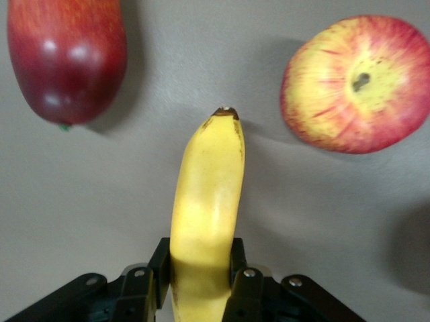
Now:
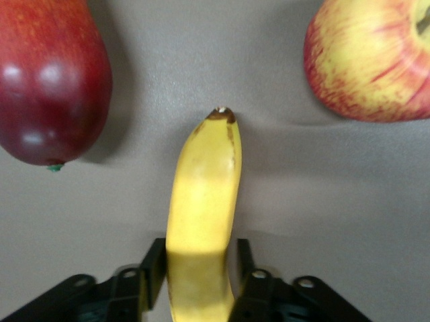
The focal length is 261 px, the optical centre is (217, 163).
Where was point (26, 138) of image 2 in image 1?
[47, 99]
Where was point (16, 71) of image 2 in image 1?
[53, 46]
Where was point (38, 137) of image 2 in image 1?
[57, 101]
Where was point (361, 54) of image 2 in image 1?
[310, 95]
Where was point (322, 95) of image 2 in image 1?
[285, 119]
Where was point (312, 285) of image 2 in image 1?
on the gripper
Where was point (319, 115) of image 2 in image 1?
[287, 134]
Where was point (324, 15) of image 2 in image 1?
[295, 59]
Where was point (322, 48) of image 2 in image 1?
[288, 83]
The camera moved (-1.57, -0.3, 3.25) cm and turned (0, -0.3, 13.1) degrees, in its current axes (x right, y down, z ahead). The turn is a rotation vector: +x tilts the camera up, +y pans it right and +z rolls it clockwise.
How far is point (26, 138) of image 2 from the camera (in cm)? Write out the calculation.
Match in image 1: (47, 99)
Lens distortion: small
Without the rotation = (47, 99) rotated by (0, 0.3, -13.1) degrees = (39, 139)
Parallax in x = 39 − 26 = 13 px
Pixels from centre = 39 − 217 = -178 px
Depth = (focal length × move right − pixels from centre × move ahead) ÷ parallax = (261 × (-1.57) − (-178) × 3.25) ÷ 13 = (-409.77 − (-578.5)) ÷ 13 = 168.73 ÷ 13 = 13.0 cm
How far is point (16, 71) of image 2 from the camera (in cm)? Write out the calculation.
Match in image 1: (53, 46)
Lens distortion: small
Without the rotation = (53, 46) rotated by (0, 0.3, -13.1) degrees = (33, 86)
Parallax in x = 33 − 16 = 17 px
Pixels from centre = 33 − 217 = -184 px
Depth = (focal length × move right − pixels from centre × move ahead) ÷ parallax = (261 × (-1.57) − (-184) × 3.25) ÷ 17 = (-409.77 − (-598)) ÷ 17 = 188.23 ÷ 17 = 11.1 cm
